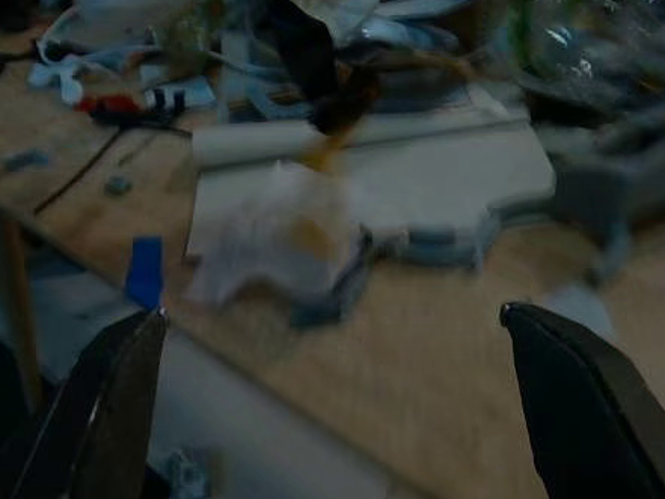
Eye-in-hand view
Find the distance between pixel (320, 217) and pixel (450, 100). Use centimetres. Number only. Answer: 17.1
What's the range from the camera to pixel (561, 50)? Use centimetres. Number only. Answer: 43.6
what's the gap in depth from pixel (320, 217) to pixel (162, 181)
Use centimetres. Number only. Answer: 9.2
